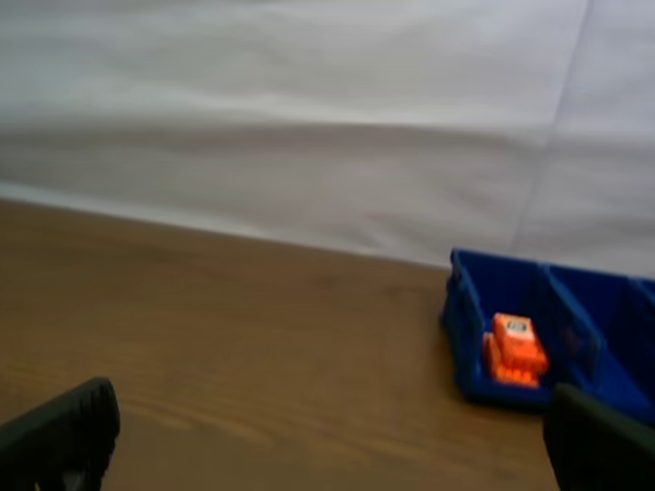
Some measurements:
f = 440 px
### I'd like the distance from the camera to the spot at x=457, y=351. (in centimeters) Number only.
42.3

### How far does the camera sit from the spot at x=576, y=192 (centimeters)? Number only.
59.3

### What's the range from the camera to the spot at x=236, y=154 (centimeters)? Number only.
61.3

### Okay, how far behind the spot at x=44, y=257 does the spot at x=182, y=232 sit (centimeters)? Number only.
11.1

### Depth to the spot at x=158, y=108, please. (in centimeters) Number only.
59.9

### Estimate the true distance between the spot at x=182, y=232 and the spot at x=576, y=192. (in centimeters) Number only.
54.6

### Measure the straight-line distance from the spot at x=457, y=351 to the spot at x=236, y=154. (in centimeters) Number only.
38.8

